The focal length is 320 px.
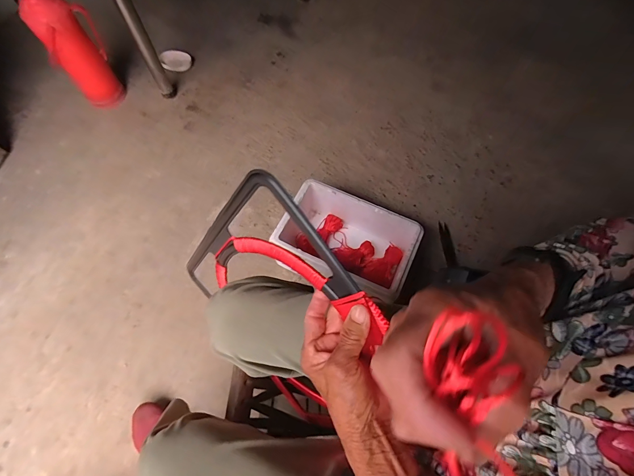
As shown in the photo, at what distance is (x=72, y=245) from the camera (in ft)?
3.151

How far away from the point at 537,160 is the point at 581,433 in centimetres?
116.7

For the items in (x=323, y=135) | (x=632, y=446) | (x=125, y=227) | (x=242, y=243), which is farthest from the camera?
(x=323, y=135)

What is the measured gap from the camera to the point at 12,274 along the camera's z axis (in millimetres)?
921

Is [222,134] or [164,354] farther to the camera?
[222,134]

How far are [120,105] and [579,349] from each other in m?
1.468

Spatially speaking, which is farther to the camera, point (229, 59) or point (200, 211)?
point (229, 59)

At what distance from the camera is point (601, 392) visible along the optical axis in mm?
165

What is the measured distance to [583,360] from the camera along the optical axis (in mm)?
187

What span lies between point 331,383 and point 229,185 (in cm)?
88.7

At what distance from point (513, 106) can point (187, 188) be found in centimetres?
130.1

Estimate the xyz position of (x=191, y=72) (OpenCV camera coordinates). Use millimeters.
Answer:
(-496, -659, 1327)

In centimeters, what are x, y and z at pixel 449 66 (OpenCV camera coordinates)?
(57.4, -73.6, 135.6)

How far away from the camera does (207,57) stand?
1402 mm

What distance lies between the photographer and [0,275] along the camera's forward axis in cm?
92.2

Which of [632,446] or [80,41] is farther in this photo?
[80,41]

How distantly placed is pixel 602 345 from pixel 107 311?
0.996 m

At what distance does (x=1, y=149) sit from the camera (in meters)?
1.089

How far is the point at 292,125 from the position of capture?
3.835ft

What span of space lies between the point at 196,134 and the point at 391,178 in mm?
706

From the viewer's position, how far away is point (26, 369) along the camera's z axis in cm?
80.4

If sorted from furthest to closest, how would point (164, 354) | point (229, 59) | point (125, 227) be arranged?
point (229, 59), point (125, 227), point (164, 354)

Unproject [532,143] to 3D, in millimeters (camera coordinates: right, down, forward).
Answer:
(759, -330, 1089)
